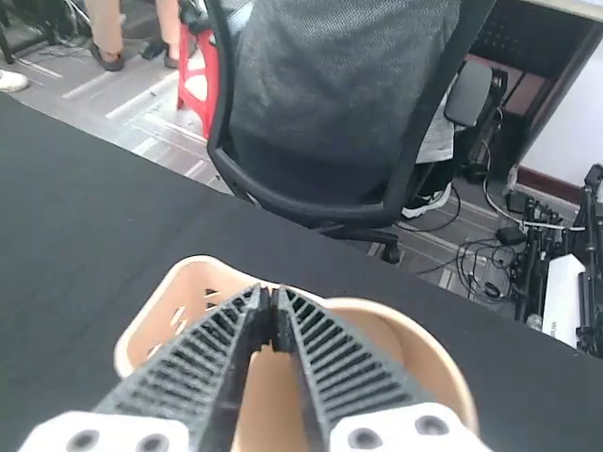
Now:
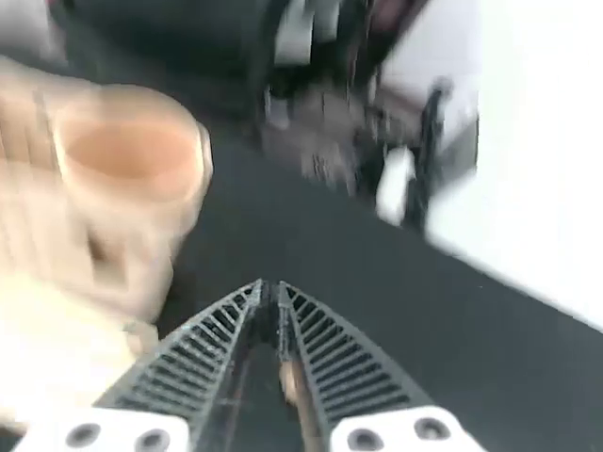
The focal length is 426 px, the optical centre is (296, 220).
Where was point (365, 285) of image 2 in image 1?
out of view
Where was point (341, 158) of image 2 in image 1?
[498, 276]
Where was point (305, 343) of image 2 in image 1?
on the gripper
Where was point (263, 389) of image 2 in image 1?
out of view
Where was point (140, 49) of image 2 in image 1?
[299, 185]
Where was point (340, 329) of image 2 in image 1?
on the gripper
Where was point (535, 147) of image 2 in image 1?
out of view
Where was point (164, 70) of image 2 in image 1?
[319, 201]
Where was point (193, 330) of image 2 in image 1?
on the gripper
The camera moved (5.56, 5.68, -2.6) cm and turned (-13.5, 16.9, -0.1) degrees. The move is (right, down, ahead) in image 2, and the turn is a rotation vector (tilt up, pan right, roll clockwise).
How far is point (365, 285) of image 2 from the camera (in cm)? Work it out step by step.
In image 1: out of view, so can't triangulate
Estimated depth ≈ 44.0 cm
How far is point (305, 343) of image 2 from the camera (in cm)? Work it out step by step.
In image 1: it moves with the camera, so can't triangulate
Estimated depth ≈ 10.3 cm
